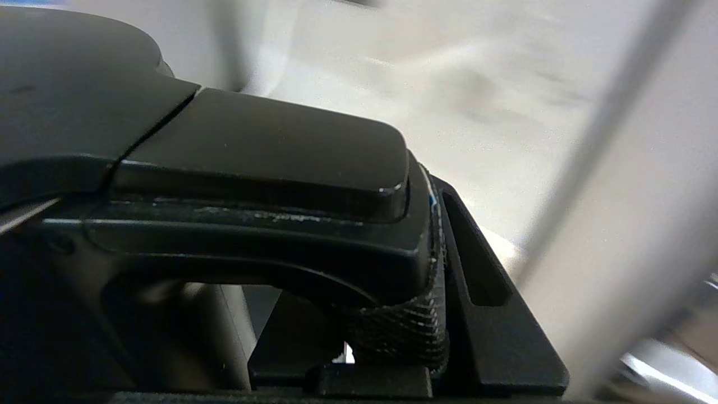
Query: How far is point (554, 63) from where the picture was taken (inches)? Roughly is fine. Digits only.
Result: 14
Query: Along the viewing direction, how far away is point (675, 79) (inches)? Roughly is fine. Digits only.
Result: 12
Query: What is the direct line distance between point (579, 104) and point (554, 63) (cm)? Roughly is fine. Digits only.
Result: 5
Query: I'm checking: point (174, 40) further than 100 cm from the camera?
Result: no
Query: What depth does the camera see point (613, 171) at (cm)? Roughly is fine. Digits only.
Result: 37
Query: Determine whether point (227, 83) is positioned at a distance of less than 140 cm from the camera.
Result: yes
